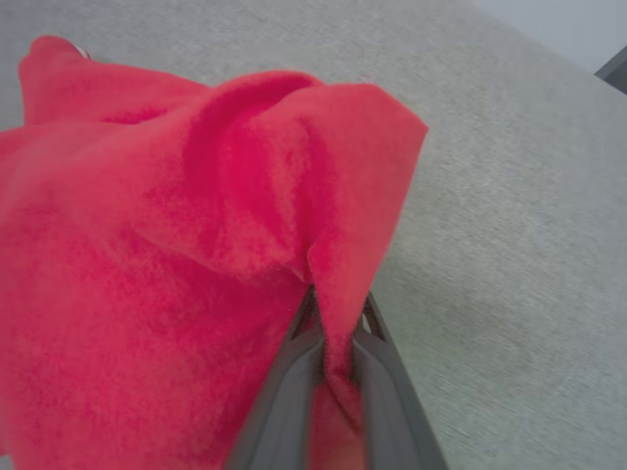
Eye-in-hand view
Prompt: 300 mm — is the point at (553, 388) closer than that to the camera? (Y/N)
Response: Y

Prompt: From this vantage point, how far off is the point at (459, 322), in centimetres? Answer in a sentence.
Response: Measured from the camera, the point at (459, 322) is 16.3 cm away.

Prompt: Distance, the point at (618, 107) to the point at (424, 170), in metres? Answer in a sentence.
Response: The distance of the point at (618, 107) from the point at (424, 170) is about 0.168 m.

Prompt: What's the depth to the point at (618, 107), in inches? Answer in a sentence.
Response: Along the camera's viewing axis, the point at (618, 107) is 8.6 in out.

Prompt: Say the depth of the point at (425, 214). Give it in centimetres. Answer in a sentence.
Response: The point at (425, 214) lies at roughly 17.8 cm from the camera.

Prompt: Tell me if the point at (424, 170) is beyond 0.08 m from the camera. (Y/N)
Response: Y

